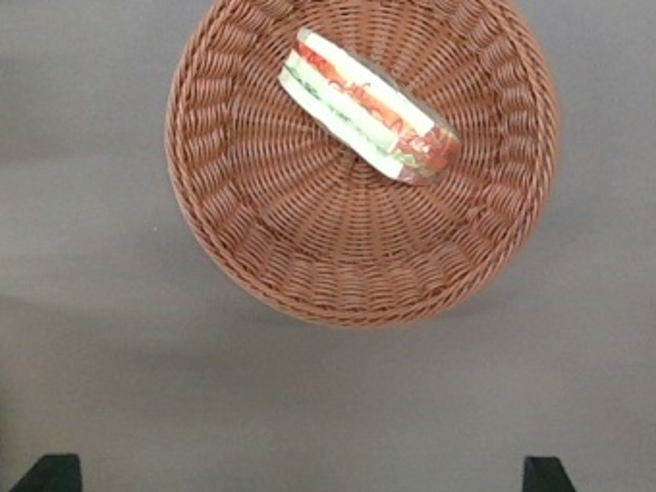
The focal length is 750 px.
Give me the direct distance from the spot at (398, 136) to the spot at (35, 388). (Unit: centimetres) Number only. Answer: 41.4
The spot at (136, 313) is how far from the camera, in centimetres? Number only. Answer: 66.0
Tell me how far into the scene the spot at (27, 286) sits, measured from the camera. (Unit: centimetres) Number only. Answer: 65.8
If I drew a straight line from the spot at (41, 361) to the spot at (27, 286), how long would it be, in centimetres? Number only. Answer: 7.0
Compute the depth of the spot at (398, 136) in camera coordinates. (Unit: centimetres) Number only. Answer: 48.6
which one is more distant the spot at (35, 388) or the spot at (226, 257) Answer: spot at (35, 388)
